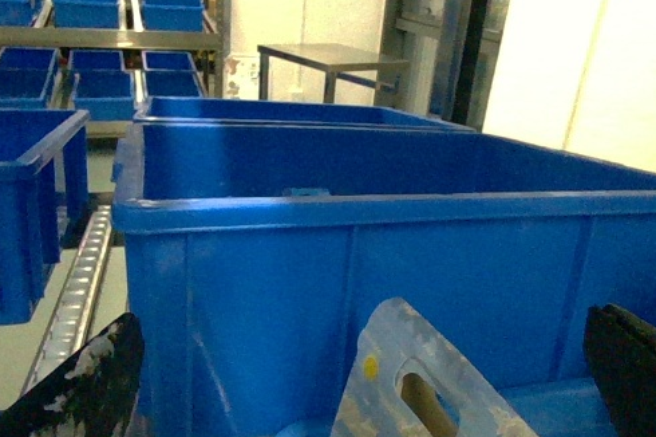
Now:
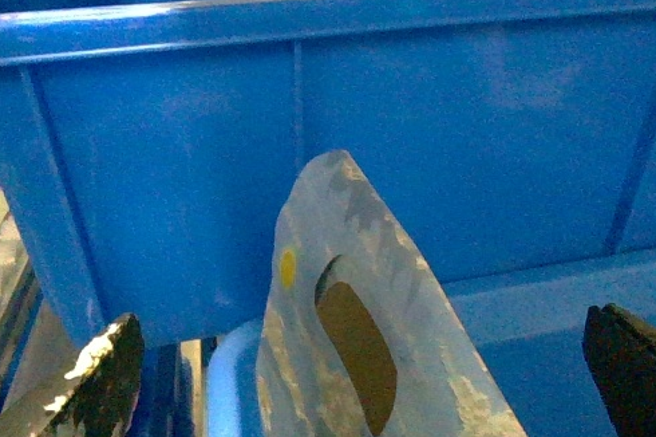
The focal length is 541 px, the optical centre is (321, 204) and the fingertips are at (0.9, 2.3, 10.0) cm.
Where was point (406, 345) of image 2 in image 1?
[462, 397]
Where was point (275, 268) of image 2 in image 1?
[357, 369]
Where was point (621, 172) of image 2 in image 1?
[556, 320]
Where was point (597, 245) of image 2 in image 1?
[542, 374]
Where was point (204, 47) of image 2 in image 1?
[301, 227]
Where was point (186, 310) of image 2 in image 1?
[247, 415]
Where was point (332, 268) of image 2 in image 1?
[405, 365]
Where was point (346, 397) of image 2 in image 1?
[421, 436]
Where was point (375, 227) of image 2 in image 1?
[432, 341]
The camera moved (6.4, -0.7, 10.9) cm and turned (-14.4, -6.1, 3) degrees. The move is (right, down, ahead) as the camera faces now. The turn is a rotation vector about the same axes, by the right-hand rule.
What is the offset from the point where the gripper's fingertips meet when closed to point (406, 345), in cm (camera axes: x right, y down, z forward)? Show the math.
Match in image 1: (462, 397)
Lens distortion: small
With the camera's turn undone = (462, 397) rotated by (14.4, 6.1, -3) degrees = (523, 249)
Shift in x = 523 − 406 = 117 px
Pixels from centre = 523 − 321 = 202 px
Depth = (focal length × move right − pixels from centre × move ahead) ÷ shift = (541 × 6.4 − 202 × 10.9) ÷ 117 = (3462.4 − 2201.8) ÷ 117 = 1260.6 ÷ 117 = 10.8 cm
Right of the camera = (x − centre x) × depth ÷ focal length = (406 − 321) × 10.8 ÷ 541 = 1.7 cm
Down from the camera = (y − centre y) × depth ÷ focal length = (345 − 204) × 10.8 ÷ 541 = 2.8 cm
Offset = (right, down, depth) − fingertips = (1.7, 2.8, 10.8) − (0.9, 2.3, 10.0) = (0.8, 0.5, 0.8) cm
If I closed now, would that point be between the fingertips? yes
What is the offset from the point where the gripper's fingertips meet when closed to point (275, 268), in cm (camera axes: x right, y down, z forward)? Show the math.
Match in image 1: (357, 369)
Lens distortion: small
With the camera's turn undone = (357, 369) rotated by (14.4, 6.1, -3) degrees = (418, 226)
Shift in x = 418 − 275 = 143 px
Pixels from centre = 418 − 321 = 97 px
Depth = (focal length × move right − pixels from centre × move ahead) ÷ shift = (541 × 6.4 − 97 × 10.9) ÷ 143 = (3462.4 − 1057.3) ÷ 143 = 2405.1 ÷ 143 = 16.8 cm
Right of the camera = (x − centre x) × depth ÷ focal length = (275 − 321) × 16.8 ÷ 541 = -1.4 cm
Down from the camera = (y − centre y) × depth ÷ focal length = (268 − 204) × 16.8 ÷ 541 = 2.0 cm
Offset = (right, down, depth) − fingertips = (-1.4, 2.0, 16.8) − (0.9, 2.3, 10.0) = (-2.3, -0.3, 6.8) cm
If I closed now, would that point be between the fingertips? no
